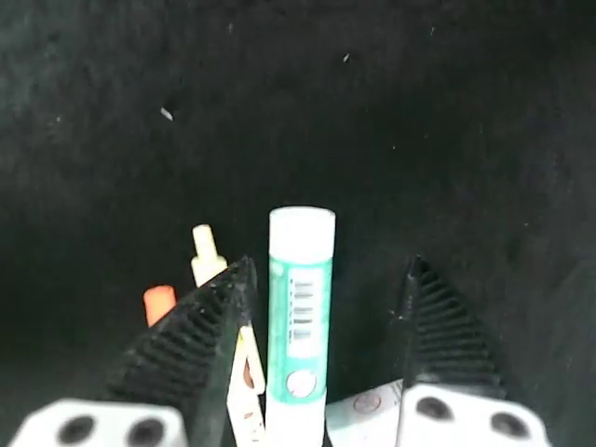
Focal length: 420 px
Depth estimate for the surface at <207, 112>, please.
Roughly 13.5 centimetres.
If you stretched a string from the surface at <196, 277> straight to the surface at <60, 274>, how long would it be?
About 4.5 centimetres, straight-line.
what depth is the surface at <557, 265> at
It's 15.3 centimetres away.
